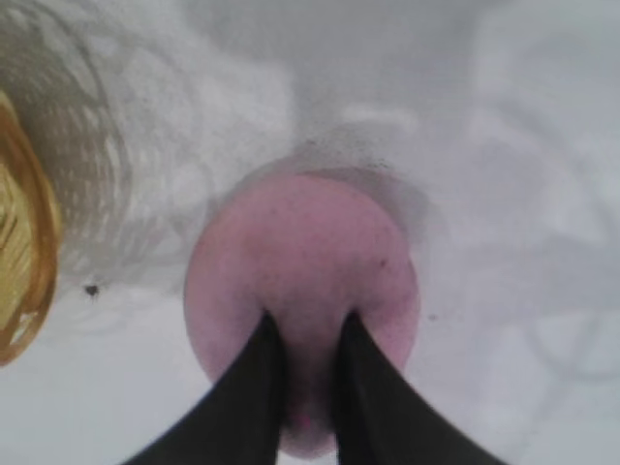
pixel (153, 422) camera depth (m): 0.18
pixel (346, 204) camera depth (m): 0.12
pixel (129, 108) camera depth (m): 0.14
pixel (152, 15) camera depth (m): 0.13
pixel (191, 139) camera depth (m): 0.14
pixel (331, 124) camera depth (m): 0.13
